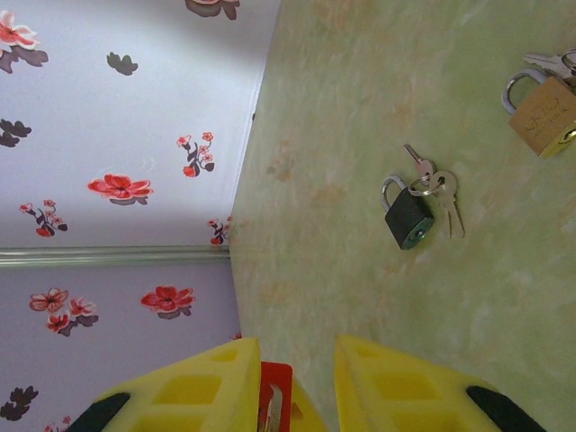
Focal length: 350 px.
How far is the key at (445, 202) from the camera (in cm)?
20.7
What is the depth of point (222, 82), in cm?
58.1
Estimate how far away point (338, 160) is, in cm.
33.7
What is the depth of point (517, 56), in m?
0.169
